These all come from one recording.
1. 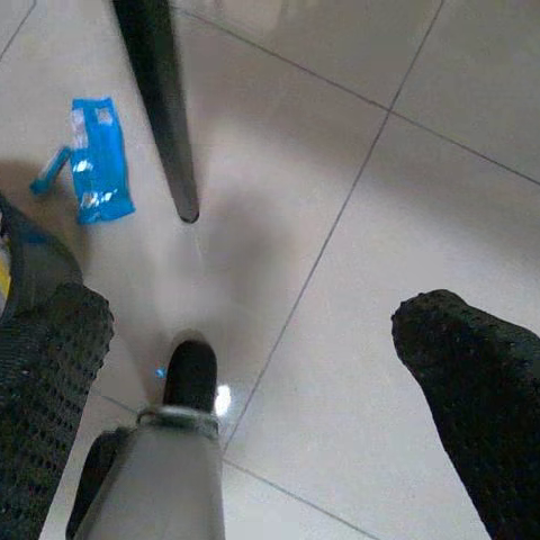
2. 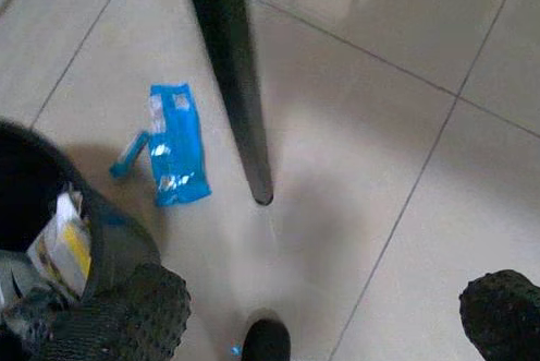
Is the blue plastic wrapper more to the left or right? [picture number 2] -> Left
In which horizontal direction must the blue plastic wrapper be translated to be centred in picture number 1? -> Right
